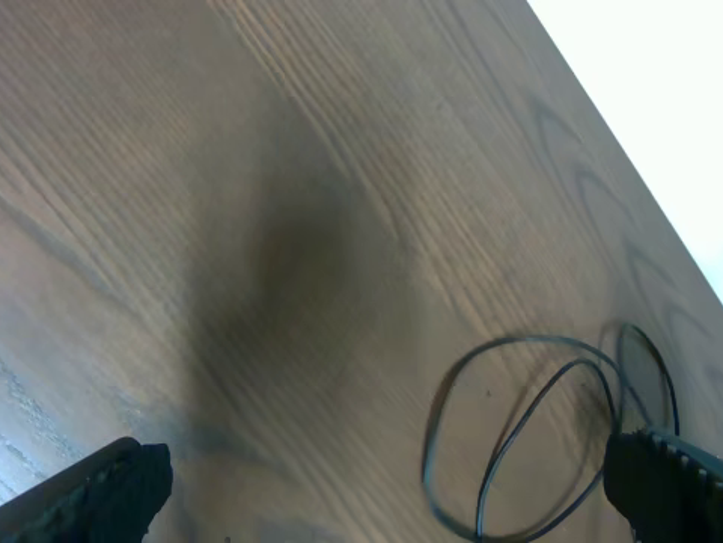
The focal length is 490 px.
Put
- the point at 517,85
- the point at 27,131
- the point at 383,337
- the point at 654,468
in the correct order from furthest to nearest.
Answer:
1. the point at 517,85
2. the point at 383,337
3. the point at 27,131
4. the point at 654,468

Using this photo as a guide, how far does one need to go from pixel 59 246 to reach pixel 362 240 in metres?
0.20

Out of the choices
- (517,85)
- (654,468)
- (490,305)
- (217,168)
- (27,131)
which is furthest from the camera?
(517,85)

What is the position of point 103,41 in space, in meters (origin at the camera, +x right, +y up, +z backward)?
(-0.163, 0.145, -0.316)

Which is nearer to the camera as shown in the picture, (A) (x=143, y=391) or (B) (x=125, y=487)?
(B) (x=125, y=487)

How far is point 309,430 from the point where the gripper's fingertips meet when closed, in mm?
254

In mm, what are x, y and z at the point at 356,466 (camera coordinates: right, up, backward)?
(-4, -138, -345)

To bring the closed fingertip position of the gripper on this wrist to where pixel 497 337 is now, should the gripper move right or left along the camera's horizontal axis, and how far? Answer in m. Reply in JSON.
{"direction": "right", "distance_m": 0.116}

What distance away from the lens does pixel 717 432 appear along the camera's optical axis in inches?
22.06

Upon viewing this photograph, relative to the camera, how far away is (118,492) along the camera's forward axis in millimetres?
79

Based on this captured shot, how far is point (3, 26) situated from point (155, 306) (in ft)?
0.60

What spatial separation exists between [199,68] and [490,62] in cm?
27.9

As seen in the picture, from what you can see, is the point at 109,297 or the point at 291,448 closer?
the point at 109,297

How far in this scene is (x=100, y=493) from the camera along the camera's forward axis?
74 mm

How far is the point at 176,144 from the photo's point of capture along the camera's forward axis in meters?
0.33

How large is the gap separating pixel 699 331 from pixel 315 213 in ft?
1.67

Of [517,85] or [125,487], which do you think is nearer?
[125,487]

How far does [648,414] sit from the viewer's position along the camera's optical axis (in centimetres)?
50.4

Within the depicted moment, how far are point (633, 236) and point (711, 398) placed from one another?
0.23 m

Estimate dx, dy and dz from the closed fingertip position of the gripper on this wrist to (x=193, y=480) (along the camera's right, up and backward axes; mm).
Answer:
(-105, -91, -202)

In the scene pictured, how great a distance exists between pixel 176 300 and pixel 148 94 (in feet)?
0.45

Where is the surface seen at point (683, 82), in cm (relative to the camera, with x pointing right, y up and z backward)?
(32.8, 19.3, -48.0)

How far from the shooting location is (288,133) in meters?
0.36

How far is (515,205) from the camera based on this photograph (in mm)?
459

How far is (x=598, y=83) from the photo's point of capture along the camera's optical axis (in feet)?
1.74

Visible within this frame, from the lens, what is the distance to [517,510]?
1.321 feet

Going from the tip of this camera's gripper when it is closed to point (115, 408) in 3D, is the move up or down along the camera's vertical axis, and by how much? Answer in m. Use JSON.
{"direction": "down", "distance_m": 0.044}
